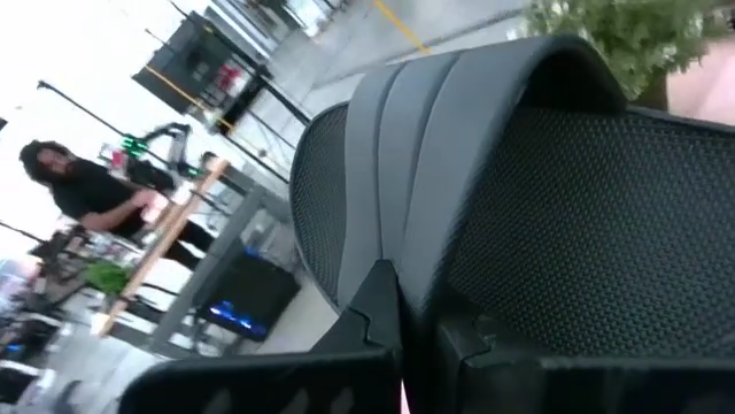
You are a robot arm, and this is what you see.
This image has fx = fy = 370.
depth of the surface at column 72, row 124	2486 millimetres
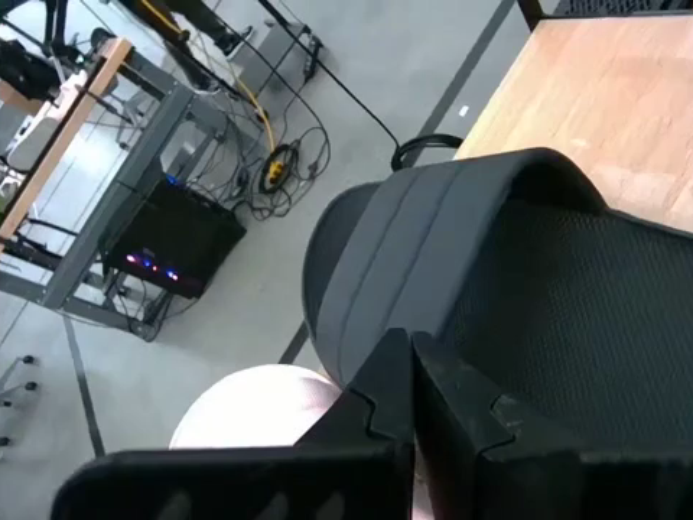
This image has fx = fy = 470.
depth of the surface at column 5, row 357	3991 millimetres
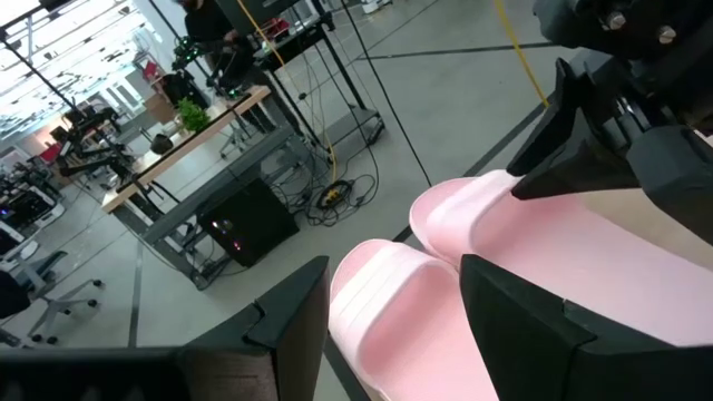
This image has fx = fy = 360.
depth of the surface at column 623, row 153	185 millimetres
